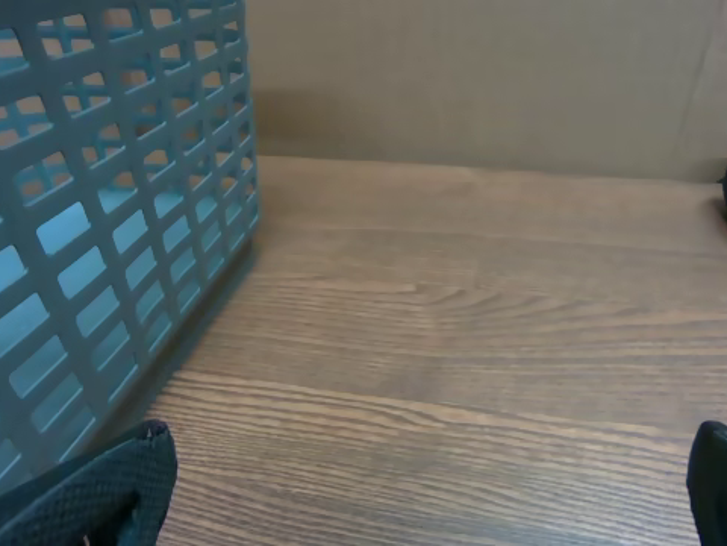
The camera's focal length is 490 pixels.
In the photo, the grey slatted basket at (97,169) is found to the left of the gripper.
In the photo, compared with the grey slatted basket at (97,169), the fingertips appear lower.
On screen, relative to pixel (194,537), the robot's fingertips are higher.
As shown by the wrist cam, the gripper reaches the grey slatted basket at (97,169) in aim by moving up.
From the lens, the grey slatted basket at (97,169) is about 221 mm away.
